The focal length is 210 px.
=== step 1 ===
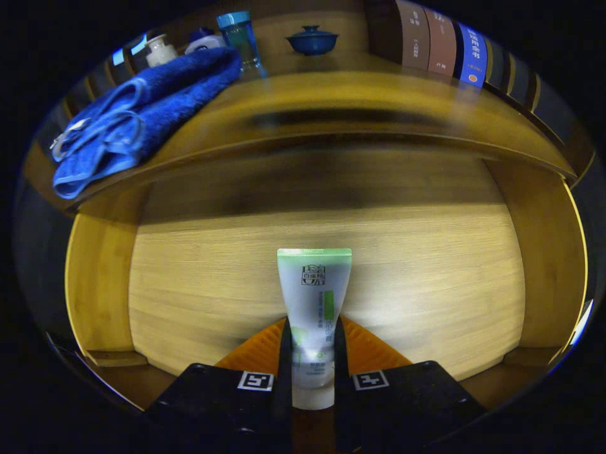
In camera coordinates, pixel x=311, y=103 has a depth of 3.6 inches.
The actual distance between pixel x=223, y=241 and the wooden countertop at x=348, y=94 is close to 6.9 inches.
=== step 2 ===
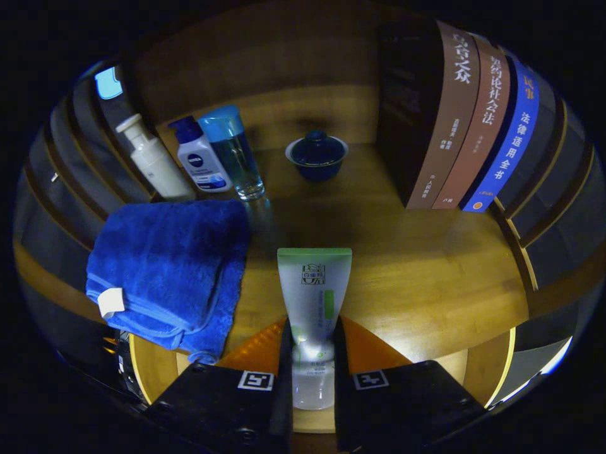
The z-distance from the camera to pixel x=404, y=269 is 7.0 inches.
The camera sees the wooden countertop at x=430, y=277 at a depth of 6.6 inches.
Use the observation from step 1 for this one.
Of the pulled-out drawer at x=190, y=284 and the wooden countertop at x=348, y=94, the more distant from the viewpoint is the pulled-out drawer.
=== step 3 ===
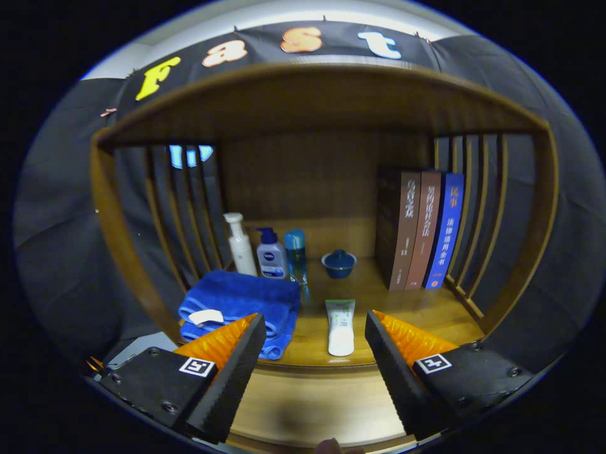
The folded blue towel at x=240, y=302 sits 11.6 inches from the camera.
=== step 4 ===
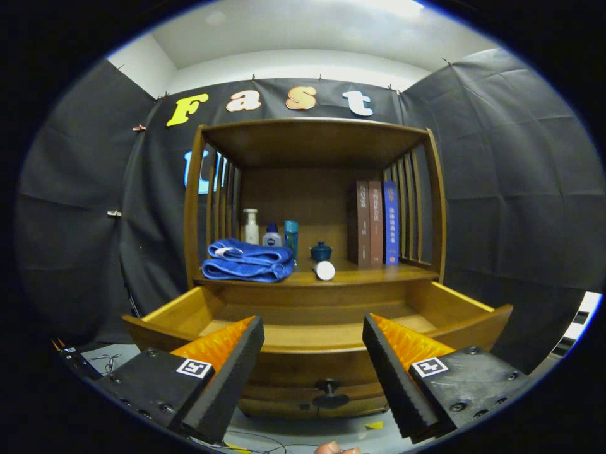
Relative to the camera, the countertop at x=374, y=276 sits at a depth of 16.0 inches.
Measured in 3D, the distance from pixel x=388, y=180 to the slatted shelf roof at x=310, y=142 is 14.2 inches.
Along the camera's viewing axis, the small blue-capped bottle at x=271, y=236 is 23.9 inches out.
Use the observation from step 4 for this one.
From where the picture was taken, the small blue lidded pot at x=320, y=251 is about 23.4 inches away.
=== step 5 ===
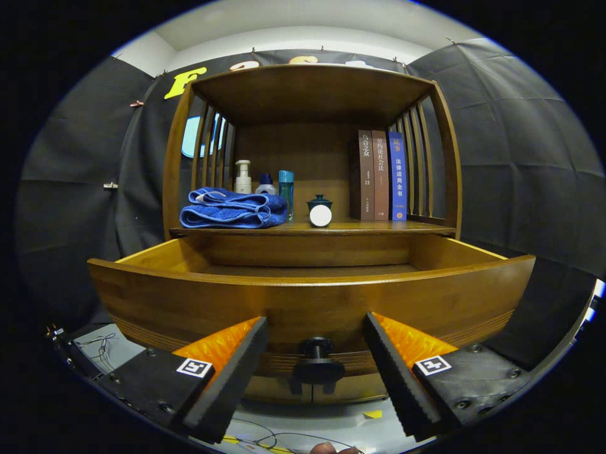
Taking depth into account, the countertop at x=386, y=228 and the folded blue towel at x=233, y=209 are 10.1 inches apart.
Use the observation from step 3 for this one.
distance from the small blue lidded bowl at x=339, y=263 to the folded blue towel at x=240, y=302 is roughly 8.6 inches
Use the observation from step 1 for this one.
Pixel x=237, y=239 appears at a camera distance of 7.4 inches.
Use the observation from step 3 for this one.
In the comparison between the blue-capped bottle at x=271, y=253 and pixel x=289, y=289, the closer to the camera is pixel x=289, y=289.
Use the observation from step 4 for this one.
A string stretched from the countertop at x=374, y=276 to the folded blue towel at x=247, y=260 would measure 10.4 inches.
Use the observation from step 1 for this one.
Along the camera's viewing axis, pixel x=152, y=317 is 6.7 inches out.
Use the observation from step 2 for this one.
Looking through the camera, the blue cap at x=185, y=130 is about 7.1 inches away.
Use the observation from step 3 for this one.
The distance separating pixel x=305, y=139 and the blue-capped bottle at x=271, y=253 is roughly 11.6 inches.
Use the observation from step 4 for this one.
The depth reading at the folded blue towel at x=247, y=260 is 15.5 inches.
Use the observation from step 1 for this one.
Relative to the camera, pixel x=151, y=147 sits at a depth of 3.4 inches.
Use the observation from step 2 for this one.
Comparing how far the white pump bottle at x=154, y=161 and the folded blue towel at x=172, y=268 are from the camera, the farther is the white pump bottle.
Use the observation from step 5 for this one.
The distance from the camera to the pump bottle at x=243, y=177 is 20.5 inches.
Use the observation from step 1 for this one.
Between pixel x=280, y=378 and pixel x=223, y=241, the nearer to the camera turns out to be pixel x=280, y=378.
